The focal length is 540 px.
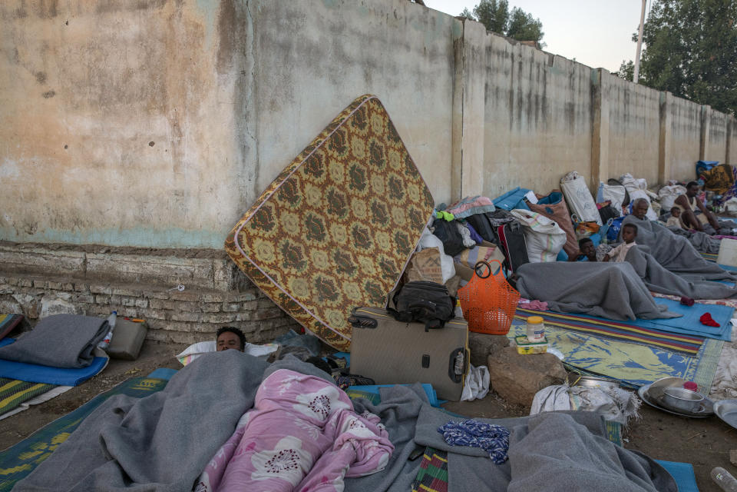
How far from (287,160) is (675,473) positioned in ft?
11.6

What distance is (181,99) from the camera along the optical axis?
4363 mm

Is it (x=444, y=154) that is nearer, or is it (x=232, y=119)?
(x=232, y=119)

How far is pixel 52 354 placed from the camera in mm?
4043

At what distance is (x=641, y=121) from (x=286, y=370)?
13007mm

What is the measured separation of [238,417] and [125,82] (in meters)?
3.25

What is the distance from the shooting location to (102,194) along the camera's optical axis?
15.8 ft

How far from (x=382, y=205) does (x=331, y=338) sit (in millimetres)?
1505

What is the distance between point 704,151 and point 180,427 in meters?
20.5

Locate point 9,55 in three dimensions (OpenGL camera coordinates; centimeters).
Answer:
(-342, 181, -512)

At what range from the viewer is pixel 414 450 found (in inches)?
109

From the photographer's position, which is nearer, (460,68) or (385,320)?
(385,320)

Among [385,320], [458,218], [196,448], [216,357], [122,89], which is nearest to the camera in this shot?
[196,448]

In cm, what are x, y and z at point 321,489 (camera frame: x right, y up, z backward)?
(-20, -105, -232)

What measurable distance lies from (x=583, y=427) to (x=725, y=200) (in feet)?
46.0

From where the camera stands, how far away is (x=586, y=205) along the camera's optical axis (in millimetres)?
9227

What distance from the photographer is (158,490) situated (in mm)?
2186

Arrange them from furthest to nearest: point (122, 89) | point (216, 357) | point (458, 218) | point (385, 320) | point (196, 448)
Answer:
point (458, 218) > point (122, 89) > point (385, 320) > point (216, 357) > point (196, 448)

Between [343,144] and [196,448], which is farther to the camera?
[343,144]

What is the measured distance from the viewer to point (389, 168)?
5406 mm

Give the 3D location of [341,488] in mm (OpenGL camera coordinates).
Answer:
(-121, -1075, -2385)

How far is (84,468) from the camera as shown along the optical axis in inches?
100

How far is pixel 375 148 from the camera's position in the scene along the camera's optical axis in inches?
207
